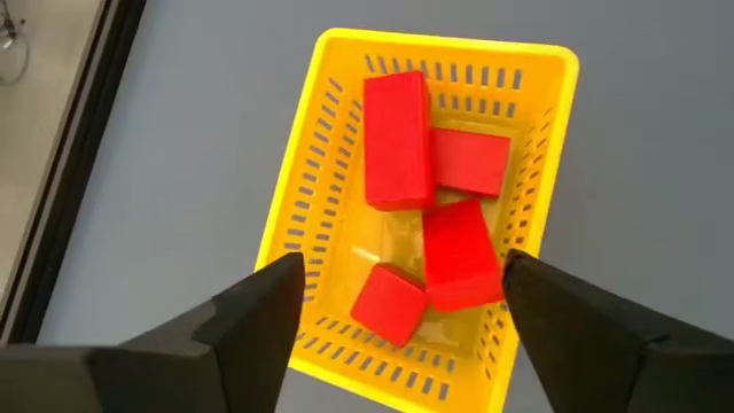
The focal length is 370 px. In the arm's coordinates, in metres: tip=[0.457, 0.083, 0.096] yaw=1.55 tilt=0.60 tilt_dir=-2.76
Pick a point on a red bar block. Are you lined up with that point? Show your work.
Red bar block: at (462, 264)
Where the gripper would land if lowered vertically: (428, 278)
Gap right in the picture ~ 0.016 m
Gap up in the picture ~ 0.006 m
Picture right, in the arm's axes = (cos(yaw), sin(yaw)) = (cos(1.55), sin(1.55)) = (0.021, 1.000)
Picture up, in the arm's axes = (-sin(yaw), cos(yaw)) = (-1.000, 0.021)
Move = gap right * picture right + gap up * picture up = 0.016 * (0.021, 1.000) + 0.006 * (-1.000, 0.021) = (-0.006, 0.016) m
New position = tip + move = (0.457, 0.083) + (-0.006, 0.016) = (0.451, 0.099) m
Length of the move = sqrt((-0.006)**2 + 0.016**2) = 0.017 m
Lined up (within 0.02 m)? 0.017 < 0.02, so yes
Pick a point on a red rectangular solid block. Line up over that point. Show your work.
Red rectangular solid block: at (398, 155)
Where the gripper would land if lowered vertically: (428, 278)
Gap right in the picture ~ -0.010 m
Gap up in the picture ~ 0.056 m
Picture right, in the arm's axes = (cos(yaw), sin(yaw)) = (cos(1.55), sin(1.55)) = (0.021, 1.000)
Picture up, in the arm's axes = (-sin(yaw), cos(yaw)) = (-1.000, 0.021)
Move = gap right * picture right + gap up * picture up = -0.010 * (0.021, 1.000) + 0.056 * (-1.000, 0.021) = (-0.056, -0.009) m
New position = tip + move = (0.457, 0.083) + (-0.056, -0.009) = (0.401, 0.074) m
Length of the move = sqrt((-0.056)**2 + (-0.009)**2) = 0.057 m
Lined up before the move (within 0.02 m)? 0.057 >= 0.02, so no
